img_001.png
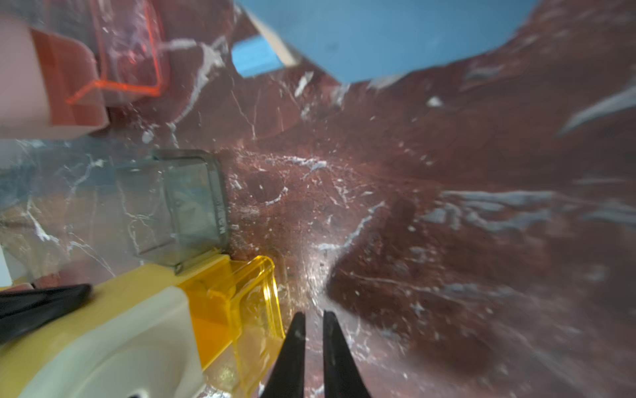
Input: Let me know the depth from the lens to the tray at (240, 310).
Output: Around 4.2 in
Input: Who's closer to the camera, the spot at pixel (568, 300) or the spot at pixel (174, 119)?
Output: The spot at pixel (568, 300)
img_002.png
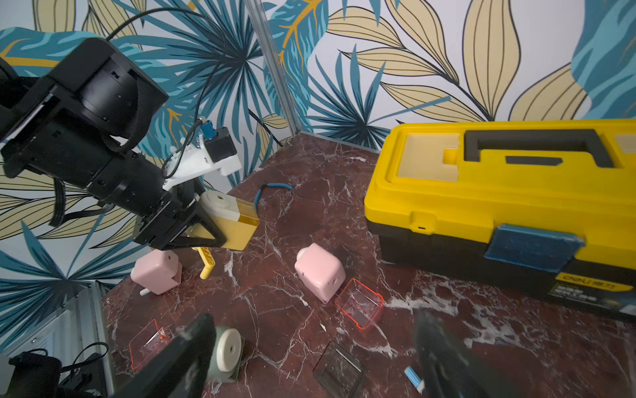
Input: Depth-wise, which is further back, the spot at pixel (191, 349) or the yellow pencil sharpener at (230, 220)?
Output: The yellow pencil sharpener at (230, 220)
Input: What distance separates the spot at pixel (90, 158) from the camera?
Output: Around 8.3 in
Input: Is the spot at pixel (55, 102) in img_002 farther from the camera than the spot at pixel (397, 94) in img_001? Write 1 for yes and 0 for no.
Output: 1
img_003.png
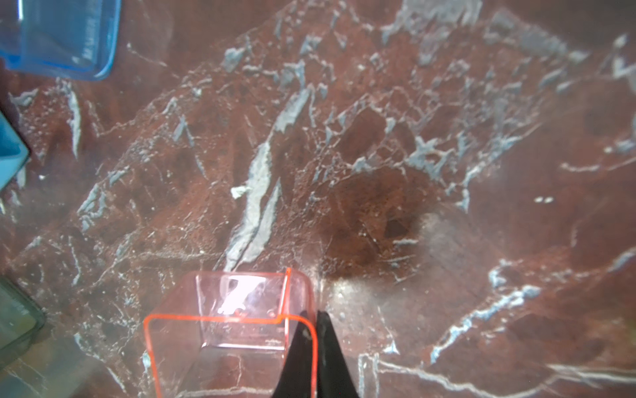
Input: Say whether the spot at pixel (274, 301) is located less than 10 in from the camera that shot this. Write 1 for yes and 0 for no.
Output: 1
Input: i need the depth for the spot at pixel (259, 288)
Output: Around 4.8 in
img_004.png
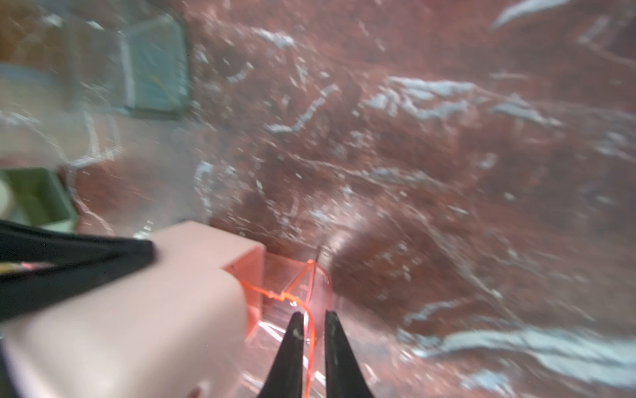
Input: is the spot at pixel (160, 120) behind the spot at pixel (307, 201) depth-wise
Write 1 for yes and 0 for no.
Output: 1
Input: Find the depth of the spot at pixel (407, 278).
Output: Around 3.8 in
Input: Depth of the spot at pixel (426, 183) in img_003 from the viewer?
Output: Around 3.6 in
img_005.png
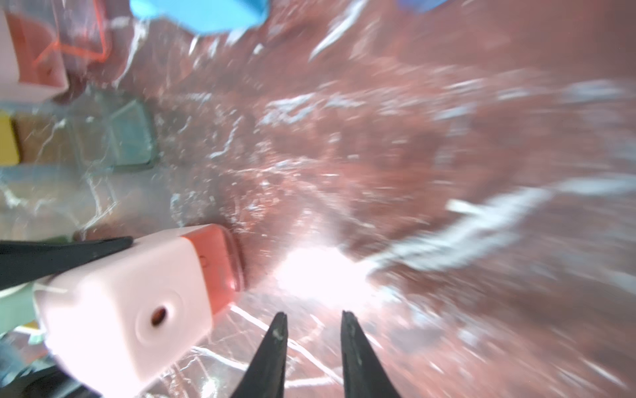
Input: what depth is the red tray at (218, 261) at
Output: Around 5.6 in
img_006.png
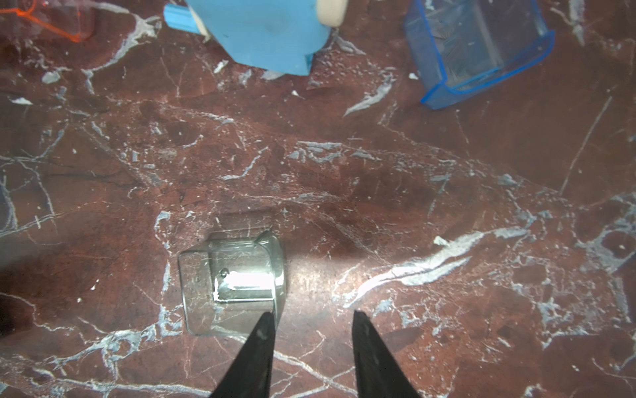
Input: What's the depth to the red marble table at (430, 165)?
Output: Around 5.7 in
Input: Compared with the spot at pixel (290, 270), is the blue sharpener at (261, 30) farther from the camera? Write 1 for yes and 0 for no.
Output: 0
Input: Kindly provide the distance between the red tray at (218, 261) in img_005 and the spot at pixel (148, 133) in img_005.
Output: Around 4.5 in
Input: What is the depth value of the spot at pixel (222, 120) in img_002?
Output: Around 26.7 in
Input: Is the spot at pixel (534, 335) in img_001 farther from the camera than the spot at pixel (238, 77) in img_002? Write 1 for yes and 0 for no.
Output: 0
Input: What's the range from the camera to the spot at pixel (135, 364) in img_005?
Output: Around 3.7 in
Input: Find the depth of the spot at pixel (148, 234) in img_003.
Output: Around 5.1 in
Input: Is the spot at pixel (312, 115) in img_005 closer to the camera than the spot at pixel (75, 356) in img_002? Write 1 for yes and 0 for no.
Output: 1
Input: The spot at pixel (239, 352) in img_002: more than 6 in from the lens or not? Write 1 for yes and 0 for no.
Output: 1
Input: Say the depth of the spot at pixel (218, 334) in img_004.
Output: Around 3.1 in
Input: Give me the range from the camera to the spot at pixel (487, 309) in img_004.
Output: Around 3.4 in
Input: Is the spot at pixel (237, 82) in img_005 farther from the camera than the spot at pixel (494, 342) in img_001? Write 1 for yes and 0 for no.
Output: 1
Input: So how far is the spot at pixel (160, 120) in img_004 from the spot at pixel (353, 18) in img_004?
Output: Around 4.9 in
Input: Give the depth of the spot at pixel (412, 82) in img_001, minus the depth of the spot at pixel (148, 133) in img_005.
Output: -3.9 in
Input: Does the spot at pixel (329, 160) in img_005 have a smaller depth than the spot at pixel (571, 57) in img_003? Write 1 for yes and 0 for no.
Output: 0
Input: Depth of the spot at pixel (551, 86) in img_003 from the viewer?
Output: Around 2.9 in
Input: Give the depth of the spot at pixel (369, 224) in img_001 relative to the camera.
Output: Around 3.7 in
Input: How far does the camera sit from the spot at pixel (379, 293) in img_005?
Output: Around 4.8 in
